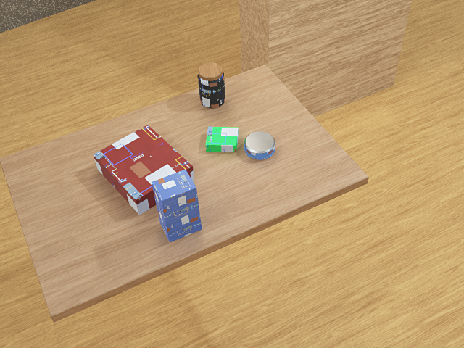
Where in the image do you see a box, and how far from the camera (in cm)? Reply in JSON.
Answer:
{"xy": [222, 139], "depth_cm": 159.8}

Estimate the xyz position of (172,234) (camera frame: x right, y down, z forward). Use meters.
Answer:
(-0.144, 0.146, 1.387)

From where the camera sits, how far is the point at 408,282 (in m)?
2.255

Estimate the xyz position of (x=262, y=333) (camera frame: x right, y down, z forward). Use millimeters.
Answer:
(111, 589, 2137)

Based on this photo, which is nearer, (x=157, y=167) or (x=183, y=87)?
(x=157, y=167)

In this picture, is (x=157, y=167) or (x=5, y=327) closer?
(x=157, y=167)

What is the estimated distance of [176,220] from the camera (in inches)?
53.41

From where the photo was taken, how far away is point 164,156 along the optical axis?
1.518 m

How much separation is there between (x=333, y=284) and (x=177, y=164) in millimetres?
1042

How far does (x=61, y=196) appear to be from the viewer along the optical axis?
4.986 ft

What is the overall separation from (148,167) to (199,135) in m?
0.221

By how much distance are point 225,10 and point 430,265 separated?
207.4cm

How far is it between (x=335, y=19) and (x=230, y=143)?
1197 mm

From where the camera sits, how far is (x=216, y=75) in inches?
64.76

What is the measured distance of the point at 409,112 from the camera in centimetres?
290.6

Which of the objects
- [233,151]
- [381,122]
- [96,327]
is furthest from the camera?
[381,122]

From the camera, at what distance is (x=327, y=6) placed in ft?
8.039

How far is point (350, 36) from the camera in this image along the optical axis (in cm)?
263.9
